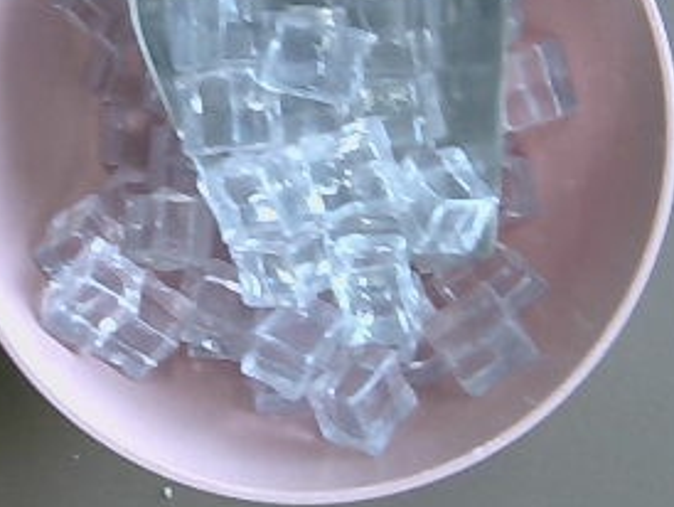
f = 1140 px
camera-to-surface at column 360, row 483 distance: 32.7 cm
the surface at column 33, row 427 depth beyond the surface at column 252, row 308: 6.0 cm
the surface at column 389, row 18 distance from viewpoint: 31.7 cm
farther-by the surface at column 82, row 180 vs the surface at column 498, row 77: 6.0 cm
